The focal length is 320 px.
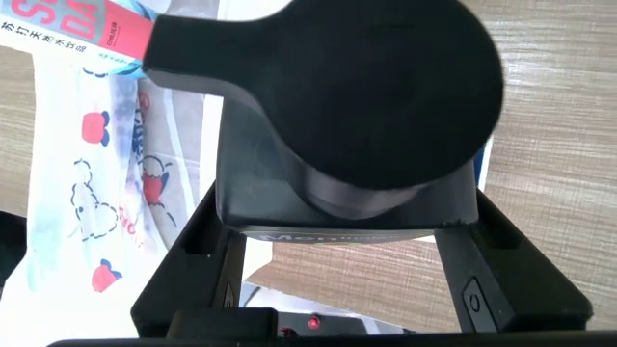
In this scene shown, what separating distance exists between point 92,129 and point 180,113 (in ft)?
0.248

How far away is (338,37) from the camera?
0.164ft

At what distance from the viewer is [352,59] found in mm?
49

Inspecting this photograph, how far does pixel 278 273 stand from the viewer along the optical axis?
0.285 m

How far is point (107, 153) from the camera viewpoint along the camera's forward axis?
0.934ft

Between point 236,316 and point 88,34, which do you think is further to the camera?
point 88,34

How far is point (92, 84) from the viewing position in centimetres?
27.1

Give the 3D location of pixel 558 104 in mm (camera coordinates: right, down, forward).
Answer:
(173, -45, 217)

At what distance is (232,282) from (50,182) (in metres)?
0.260

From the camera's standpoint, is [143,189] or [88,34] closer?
[88,34]

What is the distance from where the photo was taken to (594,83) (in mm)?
211

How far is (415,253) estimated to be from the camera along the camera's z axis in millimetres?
247

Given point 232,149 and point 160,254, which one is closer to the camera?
point 232,149

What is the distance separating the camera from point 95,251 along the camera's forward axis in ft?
0.912

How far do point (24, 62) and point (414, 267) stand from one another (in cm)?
47.3

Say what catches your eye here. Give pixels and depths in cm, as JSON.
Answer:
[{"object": "bag", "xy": [87, 222], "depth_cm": 27.2}]

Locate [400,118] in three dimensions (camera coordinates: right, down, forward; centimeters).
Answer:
(1.4, -0.8, 4.8)

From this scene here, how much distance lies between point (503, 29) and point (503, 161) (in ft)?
0.306
